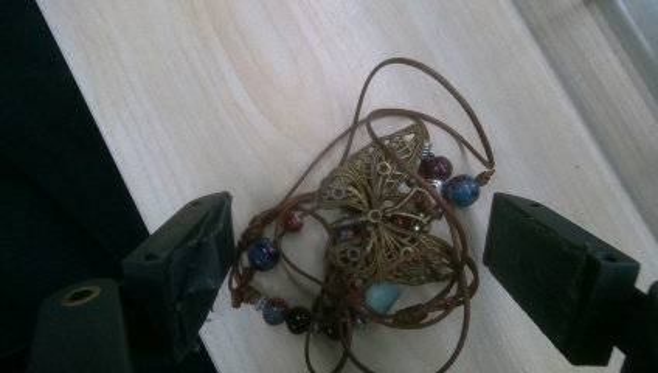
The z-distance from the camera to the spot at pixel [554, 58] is 0.112 meters.
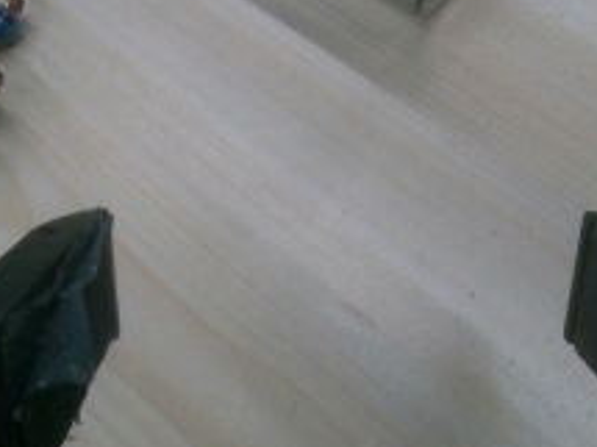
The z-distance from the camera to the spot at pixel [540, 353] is 0.128 meters.
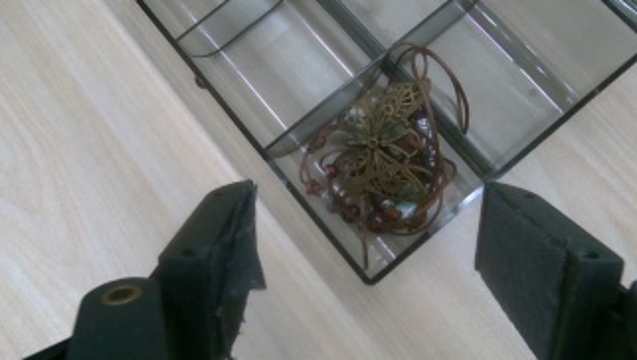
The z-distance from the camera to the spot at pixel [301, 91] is 0.192 meters.
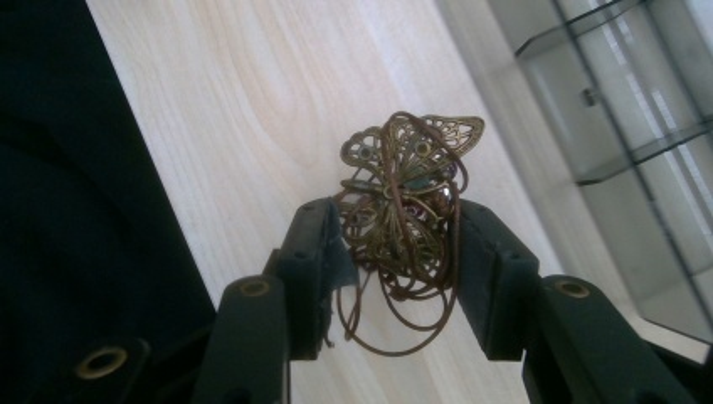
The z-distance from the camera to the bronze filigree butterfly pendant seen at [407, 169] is 0.099 meters.
